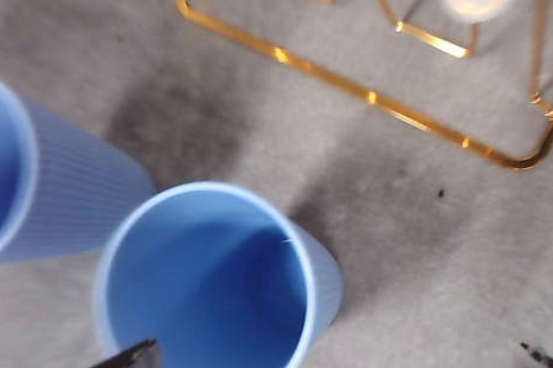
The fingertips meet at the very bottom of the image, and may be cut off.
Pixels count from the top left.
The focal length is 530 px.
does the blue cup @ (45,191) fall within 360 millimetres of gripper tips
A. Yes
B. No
A
